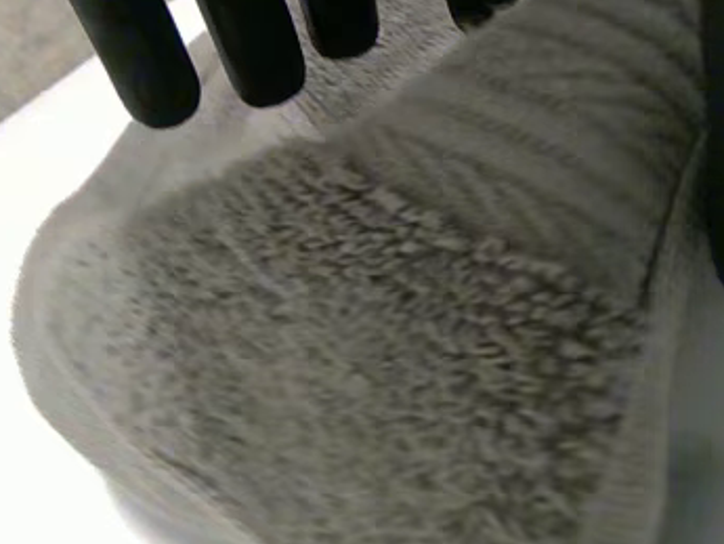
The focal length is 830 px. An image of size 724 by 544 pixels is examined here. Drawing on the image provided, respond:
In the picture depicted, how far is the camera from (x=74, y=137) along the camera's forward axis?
0.54 meters

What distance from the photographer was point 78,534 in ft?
1.10

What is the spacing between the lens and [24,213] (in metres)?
0.50

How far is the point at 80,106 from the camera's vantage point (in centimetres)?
56.7
